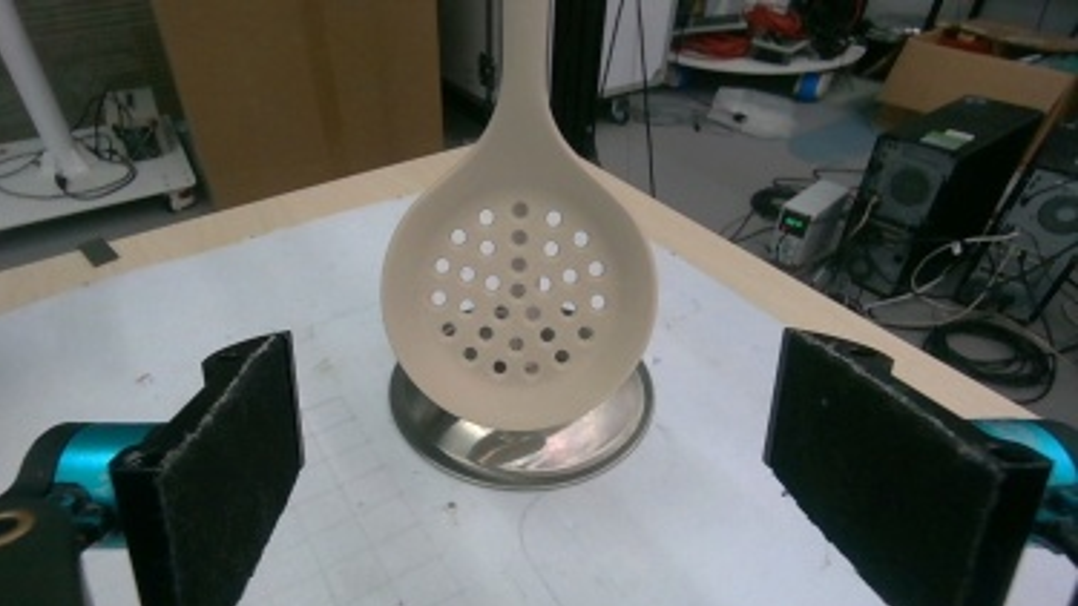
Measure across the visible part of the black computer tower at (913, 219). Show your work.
Physical span ≈ 49.1 cm
Edges: (878, 291), (974, 98)
Span in pixels = √((974 − 878)² + (291 − 98)²) = 216 px
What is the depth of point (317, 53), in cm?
177.3
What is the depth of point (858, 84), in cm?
262.6
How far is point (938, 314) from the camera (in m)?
1.417
